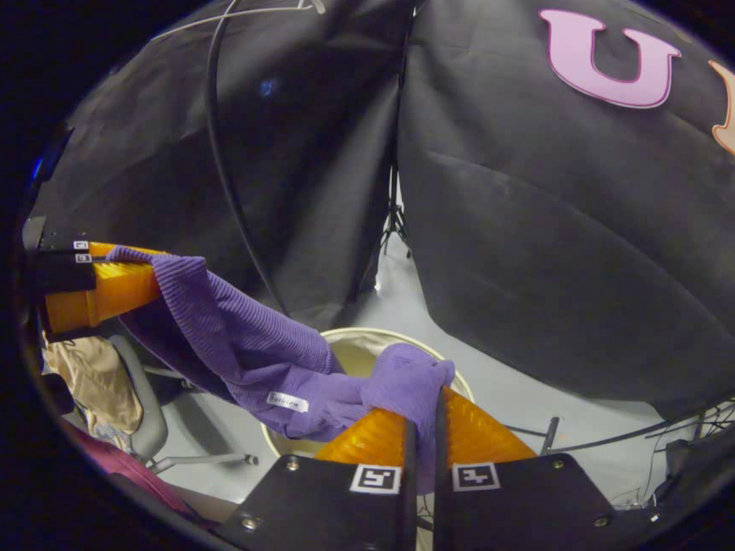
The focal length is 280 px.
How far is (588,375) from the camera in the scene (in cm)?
51.6

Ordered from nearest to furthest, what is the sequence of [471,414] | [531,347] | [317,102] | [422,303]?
1. [471,414]
2. [317,102]
3. [531,347]
4. [422,303]

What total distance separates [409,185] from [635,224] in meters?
0.552

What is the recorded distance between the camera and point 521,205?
48.5cm

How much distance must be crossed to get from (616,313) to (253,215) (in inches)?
34.57

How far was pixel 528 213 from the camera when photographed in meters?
0.481

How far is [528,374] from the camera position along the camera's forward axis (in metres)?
0.684

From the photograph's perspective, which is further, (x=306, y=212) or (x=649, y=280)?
(x=306, y=212)

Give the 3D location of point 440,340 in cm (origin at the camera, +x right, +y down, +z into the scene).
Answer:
(22.4, 23.3, 80.8)

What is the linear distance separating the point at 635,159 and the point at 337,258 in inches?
29.91

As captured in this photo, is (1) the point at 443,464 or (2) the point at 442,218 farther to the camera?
(2) the point at 442,218

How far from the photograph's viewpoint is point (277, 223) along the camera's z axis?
2.190 ft

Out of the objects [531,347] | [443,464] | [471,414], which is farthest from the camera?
[531,347]

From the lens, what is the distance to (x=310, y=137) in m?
0.570

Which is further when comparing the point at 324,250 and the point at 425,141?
the point at 324,250

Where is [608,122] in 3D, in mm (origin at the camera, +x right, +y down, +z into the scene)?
(404, -329, 263)

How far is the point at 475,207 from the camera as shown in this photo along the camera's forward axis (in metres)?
0.569

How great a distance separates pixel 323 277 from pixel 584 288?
68.0cm

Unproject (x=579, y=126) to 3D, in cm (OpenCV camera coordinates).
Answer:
(36.9, -32.8, 31.6)

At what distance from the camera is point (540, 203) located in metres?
0.451

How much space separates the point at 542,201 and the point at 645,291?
31.0 cm

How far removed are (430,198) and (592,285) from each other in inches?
17.87

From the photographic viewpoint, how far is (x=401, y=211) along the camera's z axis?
76.4 cm
